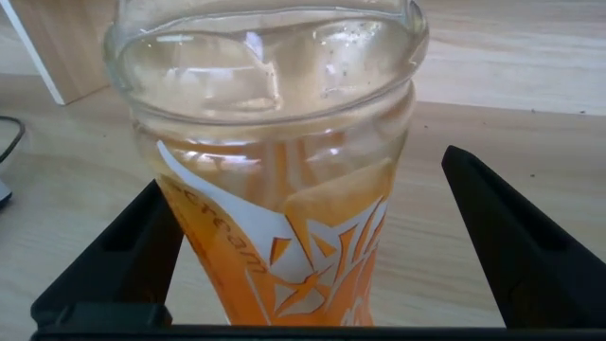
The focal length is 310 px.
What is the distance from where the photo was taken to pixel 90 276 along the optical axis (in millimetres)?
69

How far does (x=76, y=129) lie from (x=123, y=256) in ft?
1.454

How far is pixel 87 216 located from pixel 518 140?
43.5 cm

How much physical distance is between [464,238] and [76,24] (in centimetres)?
61.8

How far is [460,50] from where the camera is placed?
363 mm

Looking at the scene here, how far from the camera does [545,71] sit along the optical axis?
351 mm

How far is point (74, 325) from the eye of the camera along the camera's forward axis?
59mm

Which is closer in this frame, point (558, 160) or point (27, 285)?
point (27, 285)

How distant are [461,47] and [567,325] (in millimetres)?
370

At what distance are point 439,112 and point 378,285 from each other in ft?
0.879

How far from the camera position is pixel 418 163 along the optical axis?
312mm

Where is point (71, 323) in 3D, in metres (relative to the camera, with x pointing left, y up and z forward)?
(0.044, -0.029, 0.060)

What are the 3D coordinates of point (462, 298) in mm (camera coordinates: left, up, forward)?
(-102, -80, 197)

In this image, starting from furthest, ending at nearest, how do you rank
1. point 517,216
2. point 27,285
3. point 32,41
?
point 32,41 > point 27,285 > point 517,216

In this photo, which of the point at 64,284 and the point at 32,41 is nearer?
the point at 64,284

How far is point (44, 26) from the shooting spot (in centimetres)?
45.2

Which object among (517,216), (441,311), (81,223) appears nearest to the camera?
(517,216)

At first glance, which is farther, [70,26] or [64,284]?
[70,26]

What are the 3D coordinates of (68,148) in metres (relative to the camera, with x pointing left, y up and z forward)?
(0.287, 0.030, 0.382)

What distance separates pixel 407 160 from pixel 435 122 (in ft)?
0.294

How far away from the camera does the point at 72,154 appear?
1.208ft

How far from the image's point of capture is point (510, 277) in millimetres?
82

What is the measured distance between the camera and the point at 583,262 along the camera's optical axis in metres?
0.071
